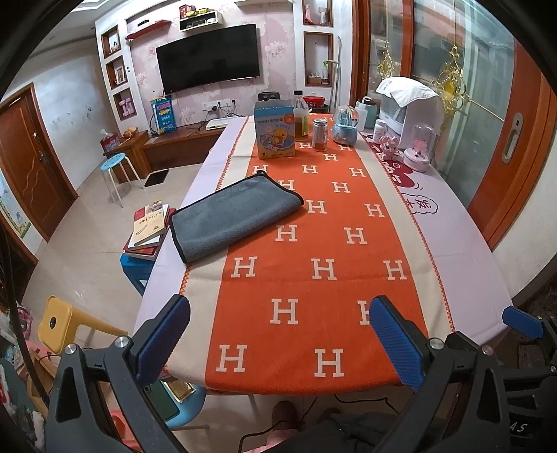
The depth of the box near (275, 129) is 60cm.
As far as I can tell, the grey towel near (236, 216) is 48cm from the camera.
The spot at pixel (378, 373) lies at a distance from the grey towel near (236, 216) of about 42cm.
A string stretched from the box near (275, 129) to the spot at pixel (224, 233) would measure 38cm.
The spot at pixel (171, 94) lies at roughly 187cm from the camera.
The spot at pixel (378, 373) is at a depth of 26cm.
Measured from the camera, the spot at pixel (169, 275) is 40cm away.
